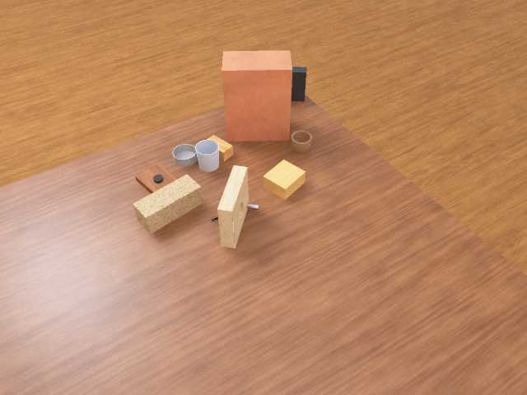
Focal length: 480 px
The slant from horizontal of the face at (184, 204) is 90°.
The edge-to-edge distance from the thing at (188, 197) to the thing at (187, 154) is 0.074 m.
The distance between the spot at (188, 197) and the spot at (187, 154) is 0.173 m.
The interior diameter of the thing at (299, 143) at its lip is 0.038 m.
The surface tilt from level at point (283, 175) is 0°.
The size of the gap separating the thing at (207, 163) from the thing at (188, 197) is 0.060 m.
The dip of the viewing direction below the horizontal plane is 46°.
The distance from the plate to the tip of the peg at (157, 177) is 0.007 m.
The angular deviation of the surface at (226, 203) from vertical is 90°.
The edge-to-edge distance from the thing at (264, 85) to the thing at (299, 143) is 0.015 m.
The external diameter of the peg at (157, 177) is 0.020 m.
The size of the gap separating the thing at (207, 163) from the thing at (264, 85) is 0.062 m.
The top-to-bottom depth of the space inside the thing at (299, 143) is 0.033 m.
